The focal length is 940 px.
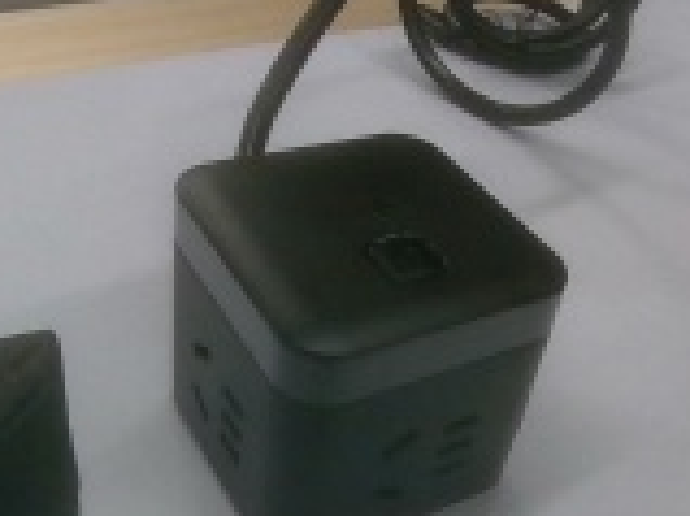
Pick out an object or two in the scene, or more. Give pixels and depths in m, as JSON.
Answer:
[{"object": "black cube-shaped power socket", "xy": [366, 336], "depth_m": 0.153}]

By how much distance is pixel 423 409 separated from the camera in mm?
168

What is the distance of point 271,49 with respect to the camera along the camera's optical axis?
36.1 cm

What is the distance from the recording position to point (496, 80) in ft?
1.213

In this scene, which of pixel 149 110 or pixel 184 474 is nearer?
pixel 184 474

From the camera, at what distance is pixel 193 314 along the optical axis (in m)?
0.185

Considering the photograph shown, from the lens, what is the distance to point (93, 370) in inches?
8.51

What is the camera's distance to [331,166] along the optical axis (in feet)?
0.625

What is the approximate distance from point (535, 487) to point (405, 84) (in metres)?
0.192

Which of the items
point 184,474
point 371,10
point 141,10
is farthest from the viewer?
point 371,10

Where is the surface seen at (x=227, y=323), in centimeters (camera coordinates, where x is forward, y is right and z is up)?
(16.9, -2.1, -1.2)

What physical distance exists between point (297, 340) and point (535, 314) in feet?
0.153

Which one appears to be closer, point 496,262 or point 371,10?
point 496,262

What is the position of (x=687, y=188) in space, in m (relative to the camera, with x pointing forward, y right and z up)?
(0.320, 0.118, 0.024)

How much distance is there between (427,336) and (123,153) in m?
0.163

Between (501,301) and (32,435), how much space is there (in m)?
0.099

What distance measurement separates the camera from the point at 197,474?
195mm

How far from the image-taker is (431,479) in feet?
0.604
